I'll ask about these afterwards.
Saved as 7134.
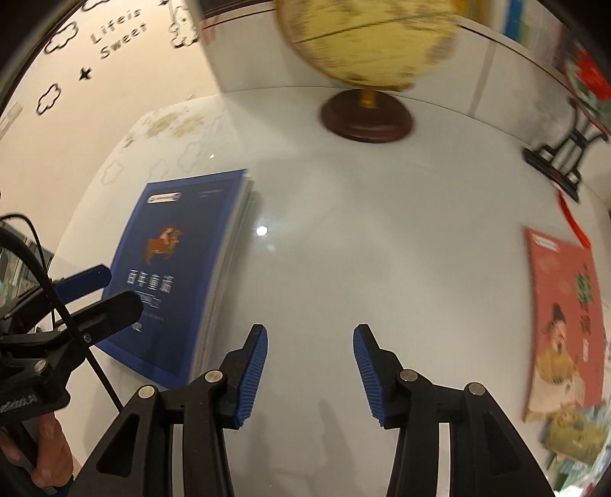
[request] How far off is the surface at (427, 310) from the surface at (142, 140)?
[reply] They're about 55.1 cm apart.
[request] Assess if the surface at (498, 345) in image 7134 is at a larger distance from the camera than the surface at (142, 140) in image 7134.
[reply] No.
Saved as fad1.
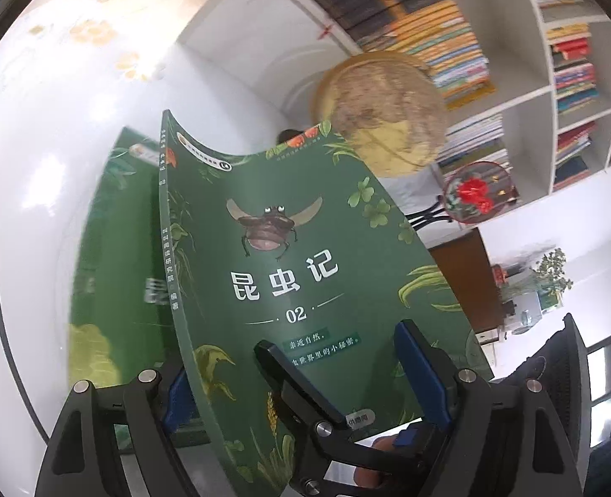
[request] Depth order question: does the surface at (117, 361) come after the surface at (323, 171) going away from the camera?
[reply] No.
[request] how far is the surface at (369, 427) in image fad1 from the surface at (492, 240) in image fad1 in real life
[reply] About 110.6 cm.
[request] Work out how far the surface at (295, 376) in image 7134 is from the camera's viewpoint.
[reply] The camera is 16.4 cm from the surface at (295, 376) in image 7134.
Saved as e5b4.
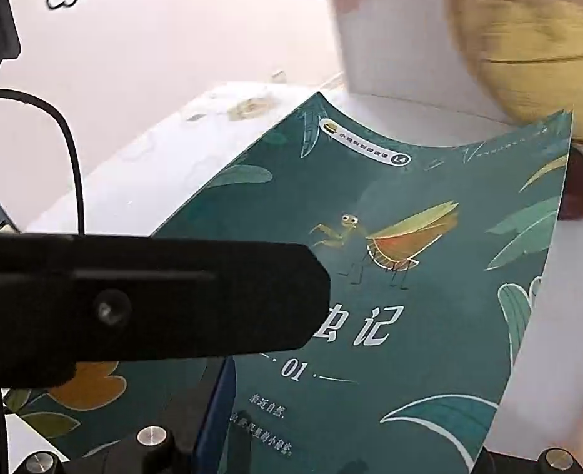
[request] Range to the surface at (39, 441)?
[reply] Close to 23.4 cm.
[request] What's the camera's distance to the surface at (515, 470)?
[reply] I'd say 6.4 cm.
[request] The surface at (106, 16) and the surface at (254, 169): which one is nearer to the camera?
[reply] The nearer one is the surface at (254, 169).
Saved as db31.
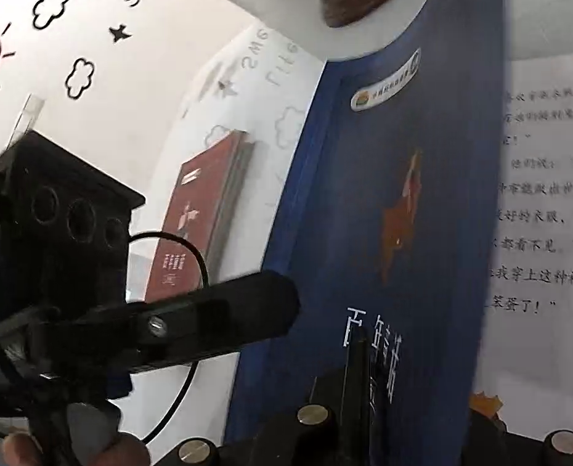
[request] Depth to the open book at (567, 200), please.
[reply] The depth is 10.7 cm.
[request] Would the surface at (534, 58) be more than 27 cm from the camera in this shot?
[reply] No.
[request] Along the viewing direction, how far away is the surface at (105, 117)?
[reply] The camera is 142.2 cm from the surface at (105, 117).
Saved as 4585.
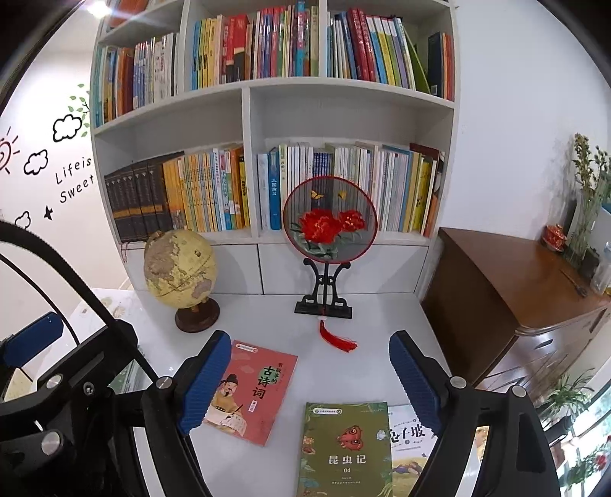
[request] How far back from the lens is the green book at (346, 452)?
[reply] 33.0 cm.
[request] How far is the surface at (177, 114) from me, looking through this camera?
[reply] Estimated at 55.0 cm.
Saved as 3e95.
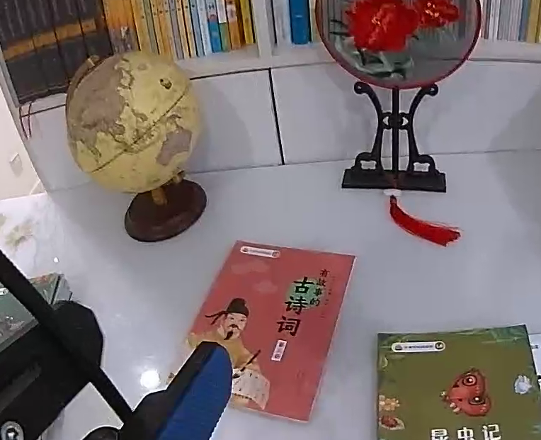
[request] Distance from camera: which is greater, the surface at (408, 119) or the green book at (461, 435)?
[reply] the surface at (408, 119)
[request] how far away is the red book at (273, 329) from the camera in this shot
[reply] I'd estimate 48.4 cm.
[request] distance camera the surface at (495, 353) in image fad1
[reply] That's 146.3 cm.
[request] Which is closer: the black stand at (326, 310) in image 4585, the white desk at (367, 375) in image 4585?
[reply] I'd say the white desk.
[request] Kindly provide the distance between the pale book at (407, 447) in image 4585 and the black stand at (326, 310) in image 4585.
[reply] 40.7 cm or so.
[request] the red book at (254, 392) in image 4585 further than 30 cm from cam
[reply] Yes.
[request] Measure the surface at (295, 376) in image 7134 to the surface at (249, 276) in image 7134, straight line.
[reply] ~9.1 cm
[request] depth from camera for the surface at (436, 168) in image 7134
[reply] Its depth is about 22.0 cm.
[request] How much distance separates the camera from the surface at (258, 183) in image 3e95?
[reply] About 70.1 cm from the camera.
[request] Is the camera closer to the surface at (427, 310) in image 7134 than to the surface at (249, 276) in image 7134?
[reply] Yes.
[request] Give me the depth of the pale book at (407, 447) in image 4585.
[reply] That's 32.4 cm.
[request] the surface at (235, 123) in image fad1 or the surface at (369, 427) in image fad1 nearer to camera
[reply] The surface at (369, 427) in image fad1 is the nearer one.
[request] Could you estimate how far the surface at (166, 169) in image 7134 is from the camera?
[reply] 27.6 cm.
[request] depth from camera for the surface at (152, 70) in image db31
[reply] Around 150.1 cm.
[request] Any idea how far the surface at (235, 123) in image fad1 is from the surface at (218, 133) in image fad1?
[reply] Around 4.4 cm.
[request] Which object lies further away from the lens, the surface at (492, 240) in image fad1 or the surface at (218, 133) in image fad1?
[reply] I think the surface at (492, 240) in image fad1.
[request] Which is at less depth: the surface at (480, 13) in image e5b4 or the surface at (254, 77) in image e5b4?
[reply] The surface at (480, 13) in image e5b4 is nearer.
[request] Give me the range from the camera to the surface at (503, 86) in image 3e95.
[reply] Around 58.5 cm.
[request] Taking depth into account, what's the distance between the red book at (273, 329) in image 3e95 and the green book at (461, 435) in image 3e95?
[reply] Just about 23.3 cm.
